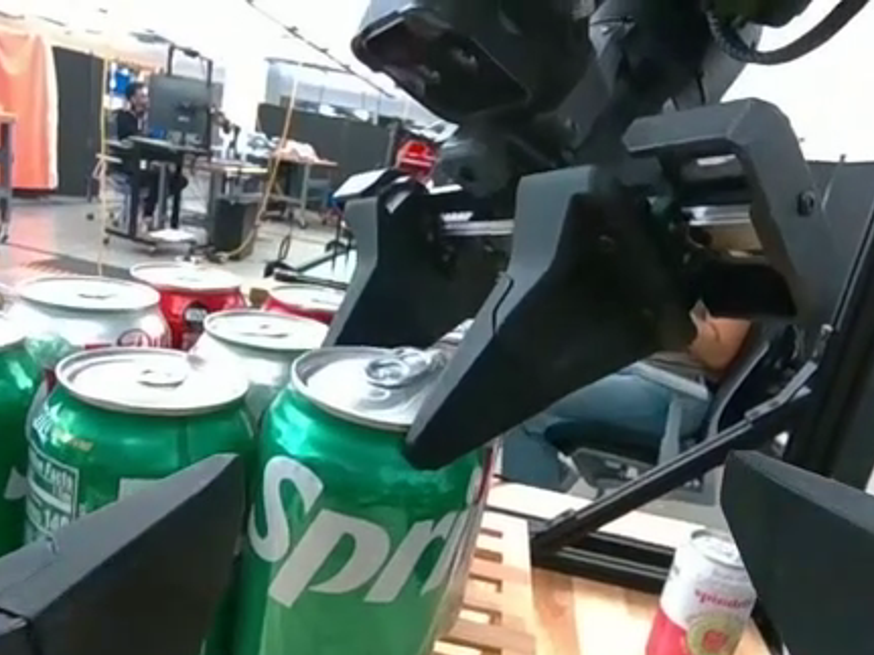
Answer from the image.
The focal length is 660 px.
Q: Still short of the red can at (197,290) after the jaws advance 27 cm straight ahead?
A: no
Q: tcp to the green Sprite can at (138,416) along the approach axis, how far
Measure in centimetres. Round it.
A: 7
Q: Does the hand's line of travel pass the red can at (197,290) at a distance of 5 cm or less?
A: no
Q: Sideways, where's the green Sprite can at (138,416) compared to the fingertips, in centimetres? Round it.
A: left by 9
